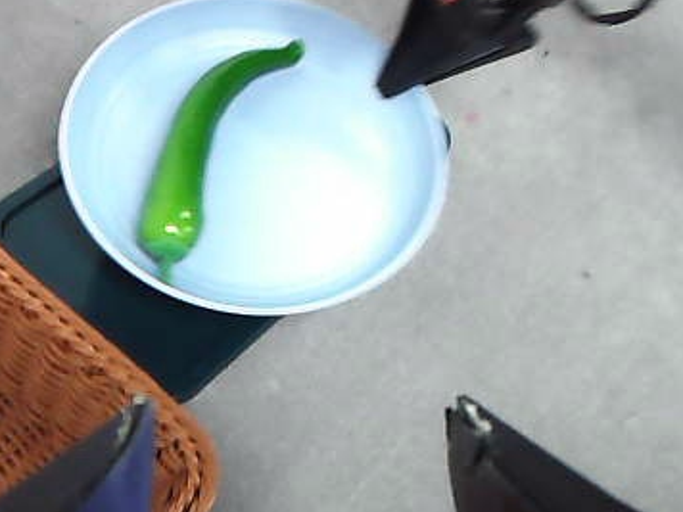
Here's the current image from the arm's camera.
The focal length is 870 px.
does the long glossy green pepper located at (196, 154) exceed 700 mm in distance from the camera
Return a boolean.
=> false
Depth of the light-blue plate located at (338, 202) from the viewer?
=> 52.3 cm
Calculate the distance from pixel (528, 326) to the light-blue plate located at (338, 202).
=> 13.2 cm
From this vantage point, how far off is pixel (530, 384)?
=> 48.3 cm
